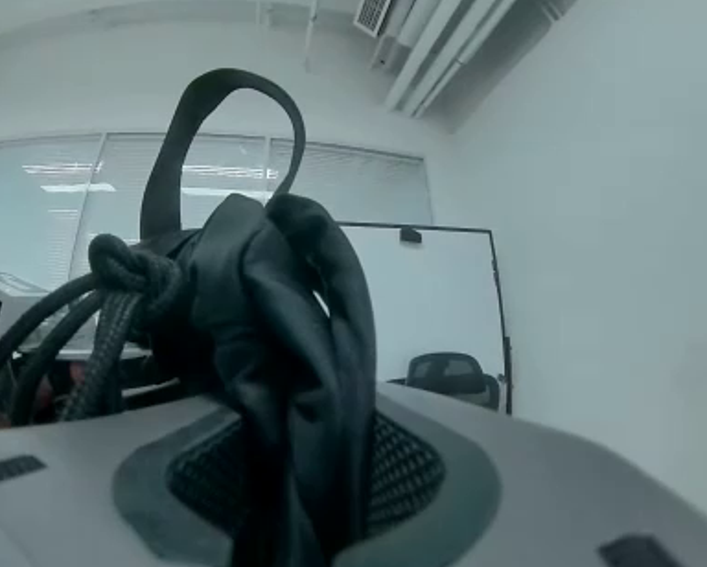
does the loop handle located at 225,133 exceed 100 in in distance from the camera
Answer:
No
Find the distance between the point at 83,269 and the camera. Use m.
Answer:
Its depth is about 1.131 m.
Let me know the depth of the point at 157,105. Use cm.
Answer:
134.3 cm or so.
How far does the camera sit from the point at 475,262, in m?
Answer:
Estimated at 1.457 m.
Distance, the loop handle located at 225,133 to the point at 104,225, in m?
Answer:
Approximately 0.949 m.
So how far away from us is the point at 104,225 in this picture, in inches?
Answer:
I'd say 47.2 in.
